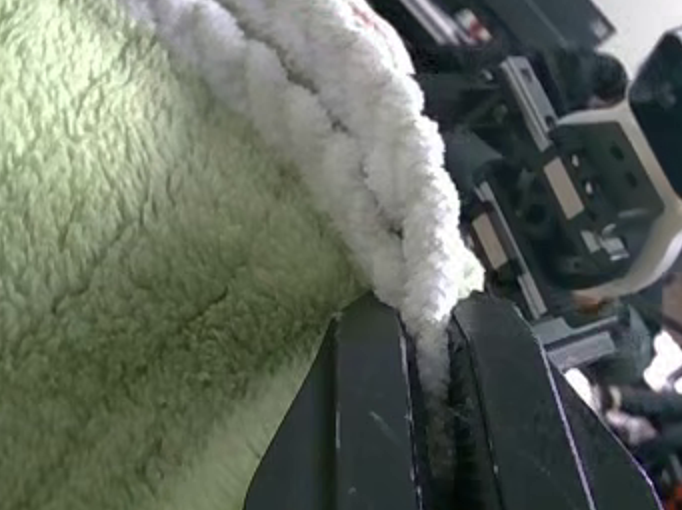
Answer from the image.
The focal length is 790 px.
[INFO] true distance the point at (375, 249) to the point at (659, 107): 169 mm.
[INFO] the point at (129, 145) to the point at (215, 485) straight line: 42 mm.
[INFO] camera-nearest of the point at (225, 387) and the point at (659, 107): The point at (225, 387).
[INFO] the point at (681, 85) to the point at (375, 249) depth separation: 128 mm.
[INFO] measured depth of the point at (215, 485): 91 mm.
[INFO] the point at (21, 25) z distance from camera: 88 mm.
